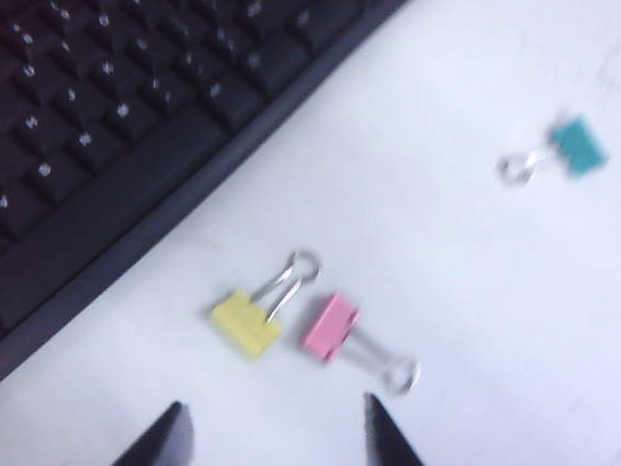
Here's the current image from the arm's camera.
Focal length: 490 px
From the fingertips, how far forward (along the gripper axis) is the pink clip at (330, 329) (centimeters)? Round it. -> ~8 centimeters
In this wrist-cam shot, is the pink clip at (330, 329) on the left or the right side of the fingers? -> right
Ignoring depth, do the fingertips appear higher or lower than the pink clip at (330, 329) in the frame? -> lower
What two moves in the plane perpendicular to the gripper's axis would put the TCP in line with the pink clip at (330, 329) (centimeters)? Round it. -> right 1 centimeter / down 5 centimeters
